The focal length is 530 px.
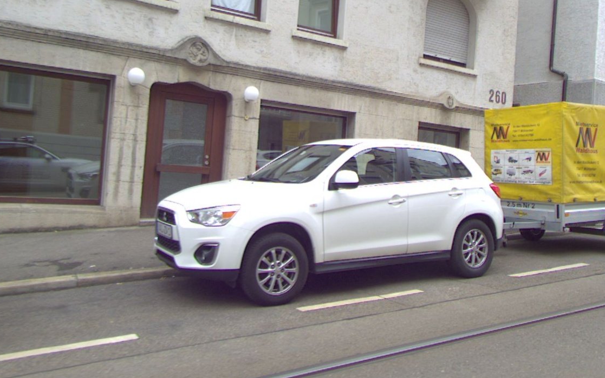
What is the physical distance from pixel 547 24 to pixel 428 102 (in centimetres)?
679

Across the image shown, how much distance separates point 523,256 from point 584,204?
144 cm

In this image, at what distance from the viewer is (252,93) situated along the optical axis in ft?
29.4

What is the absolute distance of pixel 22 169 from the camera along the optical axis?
11.9m

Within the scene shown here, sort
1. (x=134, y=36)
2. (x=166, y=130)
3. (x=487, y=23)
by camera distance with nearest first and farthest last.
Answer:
(x=134, y=36), (x=166, y=130), (x=487, y=23)

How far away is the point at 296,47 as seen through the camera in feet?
31.5

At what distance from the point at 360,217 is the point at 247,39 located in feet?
15.4

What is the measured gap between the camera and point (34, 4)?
7.27m

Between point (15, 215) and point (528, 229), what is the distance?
8279 millimetres

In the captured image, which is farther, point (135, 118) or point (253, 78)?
point (253, 78)

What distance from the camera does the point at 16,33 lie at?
23.6 ft

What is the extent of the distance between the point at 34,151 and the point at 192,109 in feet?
12.5

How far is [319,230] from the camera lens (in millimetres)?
5331

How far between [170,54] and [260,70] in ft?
5.25

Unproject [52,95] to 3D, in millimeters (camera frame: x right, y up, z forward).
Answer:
(-5571, 1996, 11632)

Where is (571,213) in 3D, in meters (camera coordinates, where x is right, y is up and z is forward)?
(3.87, -0.33, 7.82)

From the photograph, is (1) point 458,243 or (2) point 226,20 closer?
(1) point 458,243

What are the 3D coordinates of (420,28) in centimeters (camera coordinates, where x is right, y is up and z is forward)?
(252, 328, 1122)

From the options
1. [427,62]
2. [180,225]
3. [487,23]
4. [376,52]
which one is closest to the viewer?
[180,225]

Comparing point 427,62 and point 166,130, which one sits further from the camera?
point 427,62

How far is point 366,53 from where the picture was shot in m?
10.4

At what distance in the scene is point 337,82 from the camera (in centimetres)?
1002

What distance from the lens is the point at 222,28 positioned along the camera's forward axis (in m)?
8.79
